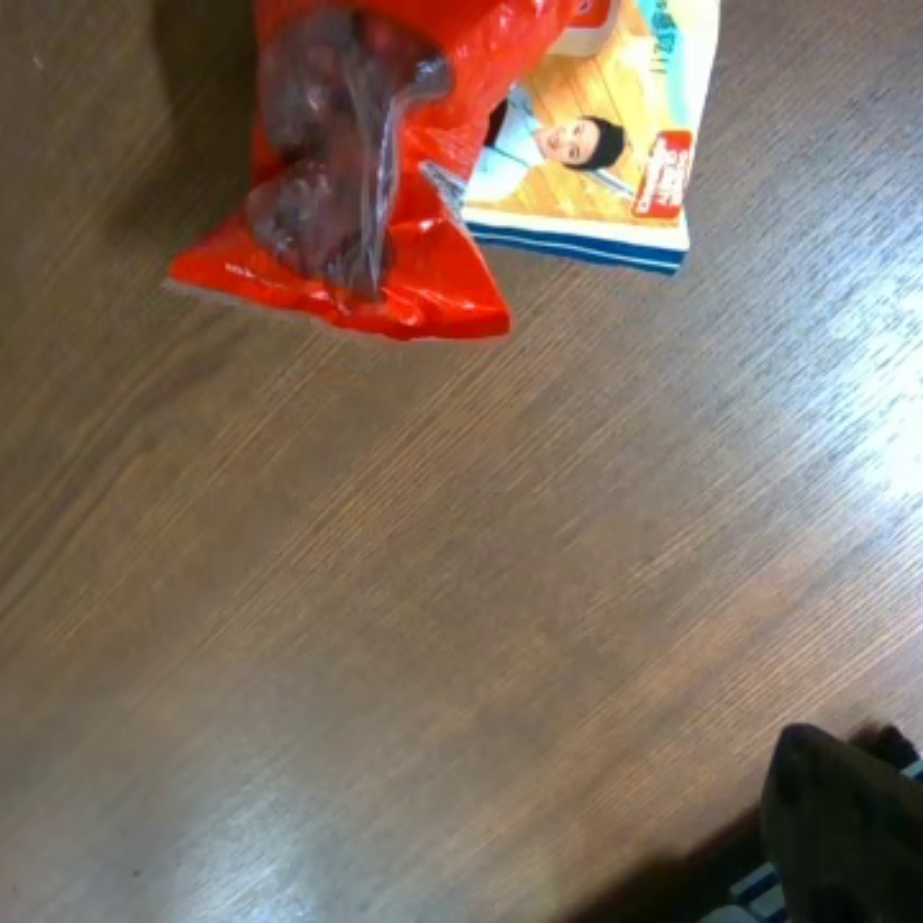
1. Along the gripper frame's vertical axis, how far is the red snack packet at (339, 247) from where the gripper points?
2.8 cm up
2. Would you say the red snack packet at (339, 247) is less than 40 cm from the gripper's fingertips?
yes
